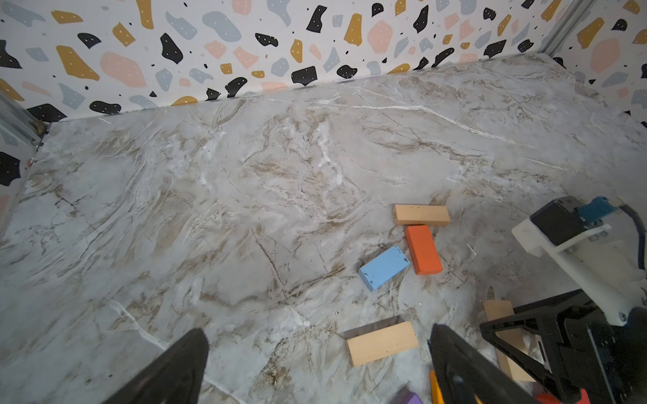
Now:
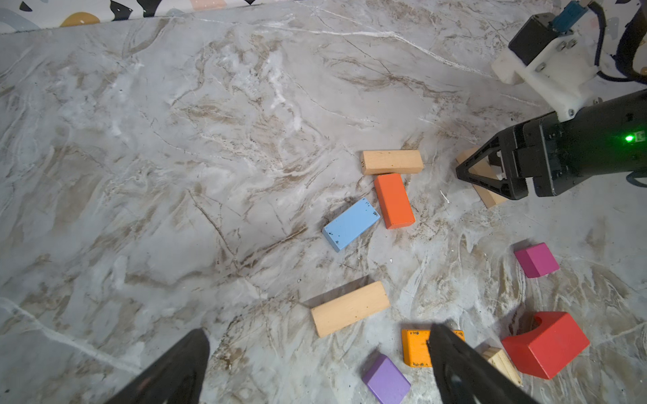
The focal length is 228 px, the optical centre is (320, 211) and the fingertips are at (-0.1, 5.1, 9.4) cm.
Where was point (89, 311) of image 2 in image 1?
[172, 319]
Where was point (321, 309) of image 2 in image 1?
[356, 341]
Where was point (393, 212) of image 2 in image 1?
[422, 259]
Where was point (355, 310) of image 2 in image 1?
[387, 346]
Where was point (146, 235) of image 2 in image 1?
[218, 263]
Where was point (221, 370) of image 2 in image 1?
[268, 384]
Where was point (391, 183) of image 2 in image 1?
[420, 234]
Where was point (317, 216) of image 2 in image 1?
[354, 258]
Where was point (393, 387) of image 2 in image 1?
out of view
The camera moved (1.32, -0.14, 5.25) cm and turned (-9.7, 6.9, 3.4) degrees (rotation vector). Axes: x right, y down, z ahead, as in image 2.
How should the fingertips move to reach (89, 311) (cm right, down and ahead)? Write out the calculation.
Same point in image 1: (172, 319)
Lens distortion: small
Corrected for the turn = (172, 319) rotated by (9.7, -6.9, -3.4) degrees = (148, 291)
Disparity in x = 148 - 89 = 59 px
Pixels from centre = 148 - 320 = -172 px
Depth = (focal length × move right - pixels from centre × move ahead) / disparity = (228 × 1.32 - (-172) × 5.25) / 59 = (300.96 - (-903)) / 59 = 1203.96 / 59 = 20.4 cm
Right of the camera ≈ -20.7 cm
Down from the camera ≈ 8.2 cm
From the fingertips = (right, down, depth) - fingertips = (-20.7, 8.2, 20.4) - (-0.1, 5.1, 9.4) = (-20.6, 3.1, 11.0) cm
If I closed now, would that point be between the fingertips? no
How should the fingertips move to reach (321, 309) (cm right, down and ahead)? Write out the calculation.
Same point in image 1: (356, 341)
Lens distortion: small, but non-square pixels can throw off triangulation
Estimated depth ≈ 21.7 cm
Right of the camera ≈ 0.1 cm
Down from the camera ≈ 8.7 cm
From the fingertips = (right, down, depth) - fingertips = (0.1, 8.7, 21.7) - (-0.1, 5.1, 9.4) = (0.2, 3.6, 12.3) cm
If I closed now, would that point be between the fingertips? no
